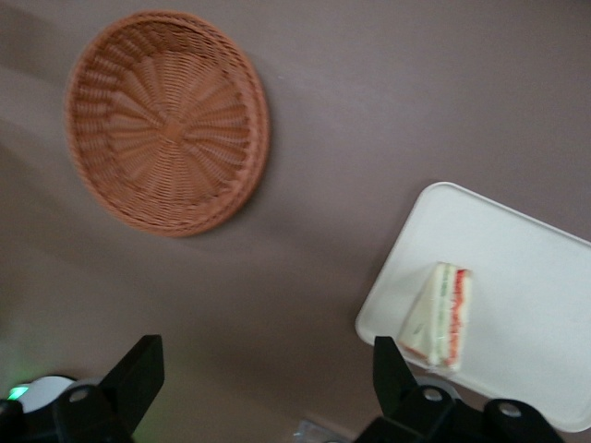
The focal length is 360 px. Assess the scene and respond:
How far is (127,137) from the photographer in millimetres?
531

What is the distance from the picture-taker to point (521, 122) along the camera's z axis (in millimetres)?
460

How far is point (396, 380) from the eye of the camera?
11.4cm

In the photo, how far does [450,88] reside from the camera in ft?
1.52

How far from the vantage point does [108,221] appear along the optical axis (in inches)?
22.66

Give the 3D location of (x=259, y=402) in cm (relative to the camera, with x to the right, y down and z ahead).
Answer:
(-6.6, 29.7, 59.9)

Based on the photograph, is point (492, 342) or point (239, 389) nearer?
point (492, 342)

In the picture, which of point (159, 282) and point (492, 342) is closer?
point (492, 342)

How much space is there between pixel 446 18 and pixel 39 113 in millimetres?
608

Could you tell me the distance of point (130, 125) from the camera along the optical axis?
52.8cm

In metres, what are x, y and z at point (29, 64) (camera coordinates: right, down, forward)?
(-0.409, -0.247, 0.543)

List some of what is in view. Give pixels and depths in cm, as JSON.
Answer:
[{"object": "reddish-brown wicker basket", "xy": [166, 119], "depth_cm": 51.7}, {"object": "sandwich", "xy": [441, 313], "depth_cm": 46.4}, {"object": "cream tray", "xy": [536, 268], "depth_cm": 49.1}]

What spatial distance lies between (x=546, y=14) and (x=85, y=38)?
0.62 metres

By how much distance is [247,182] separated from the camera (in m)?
0.48

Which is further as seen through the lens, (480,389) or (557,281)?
(480,389)

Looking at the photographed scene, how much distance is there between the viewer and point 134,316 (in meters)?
0.60

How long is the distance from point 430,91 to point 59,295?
2.217ft

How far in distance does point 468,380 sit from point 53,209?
0.71 meters
